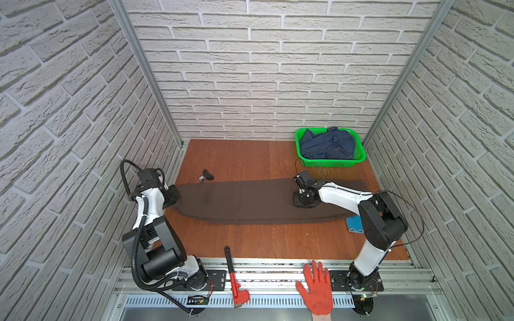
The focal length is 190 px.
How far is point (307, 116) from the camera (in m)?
1.14
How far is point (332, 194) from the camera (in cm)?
63.3
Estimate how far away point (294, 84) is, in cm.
98.7
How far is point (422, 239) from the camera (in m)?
0.83
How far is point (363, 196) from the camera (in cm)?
54.4
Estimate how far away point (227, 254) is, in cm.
80.6
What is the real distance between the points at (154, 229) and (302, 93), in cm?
90.4
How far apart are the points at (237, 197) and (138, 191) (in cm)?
48.5
